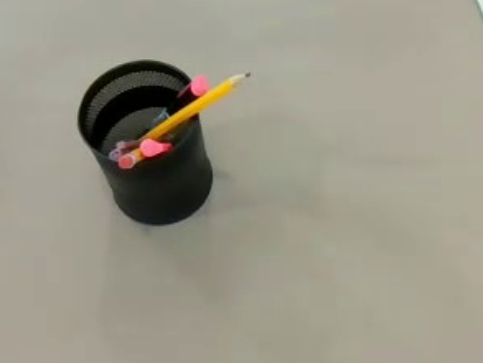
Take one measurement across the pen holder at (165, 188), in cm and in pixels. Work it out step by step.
True size: about 12.2 cm
Opposite edges: (124, 65), (164, 224)
Apparent size = sqrt((164 - 124)^2 + (224 - 65)^2) = 164 px
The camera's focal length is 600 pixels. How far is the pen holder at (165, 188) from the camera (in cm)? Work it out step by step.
Depth = focal length * true size / apparent size = 600 * 12.2 / 164 = 44.6 cm
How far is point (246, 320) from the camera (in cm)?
42.8
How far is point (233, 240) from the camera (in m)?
0.45
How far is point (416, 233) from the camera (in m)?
0.43
